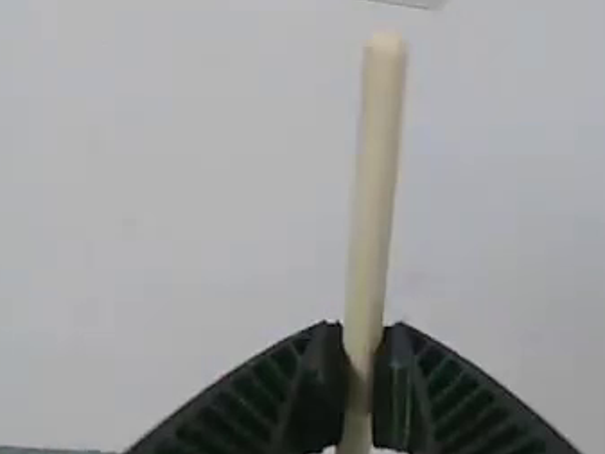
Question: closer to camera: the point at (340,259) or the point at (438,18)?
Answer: the point at (438,18)

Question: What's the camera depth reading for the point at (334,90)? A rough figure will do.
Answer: 484mm

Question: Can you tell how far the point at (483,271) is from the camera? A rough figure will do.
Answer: 532mm

